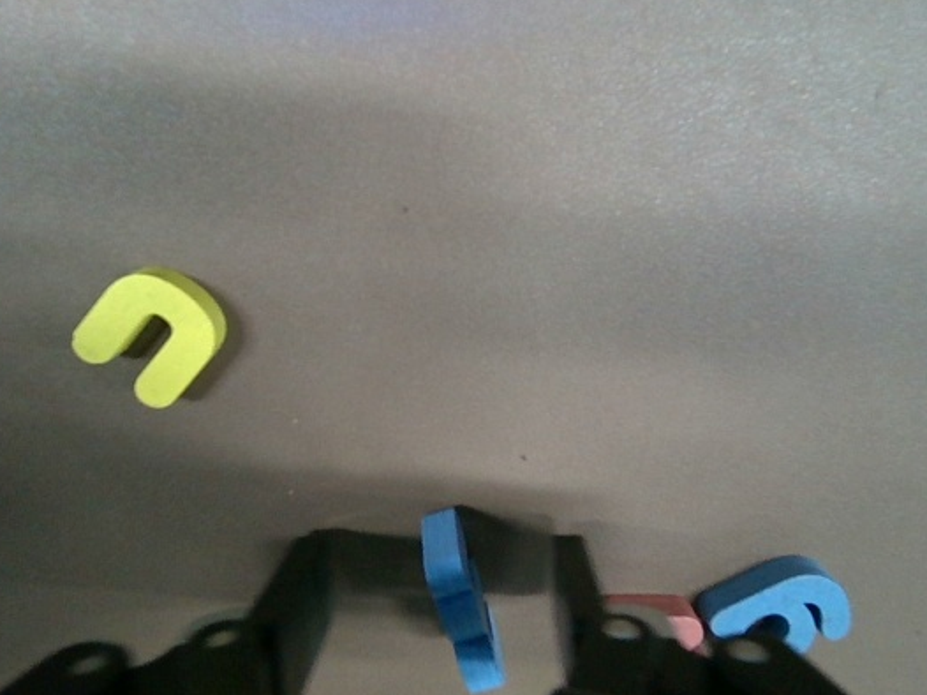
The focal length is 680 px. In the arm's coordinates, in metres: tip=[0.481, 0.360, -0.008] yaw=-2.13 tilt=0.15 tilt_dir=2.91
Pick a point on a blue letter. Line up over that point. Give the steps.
Blue letter: at (460, 593)
Where the gripper would land: (439, 565)
Offset right in the image ≈ 0.004 m
Offset up in the image ≈ 0.010 m, ignoring height (the point only appears below the landing spot because of the viewpoint)
Image right, in the arm's axes = (cos(yaw), sin(yaw)) = (cos(-2.13), sin(-2.13)) = (-0.531, -0.848)
Image up, in the arm's axes = (-sin(yaw), cos(yaw)) = (0.848, -0.531)
Move = offset right × image right + offset up × image up = 0.004 × (-0.531, -0.848) + 0.010 × (0.848, -0.531) = (0.006, -0.009) m
Target = tip + move = (0.481, 0.360) + (0.006, -0.009) = (0.487, 0.351) m
Length of the move = √(0.006² + (-0.009)²) = 0.011 m
Lined up to begin with (within 0.02 m)? 0.011 < 0.02, so yes
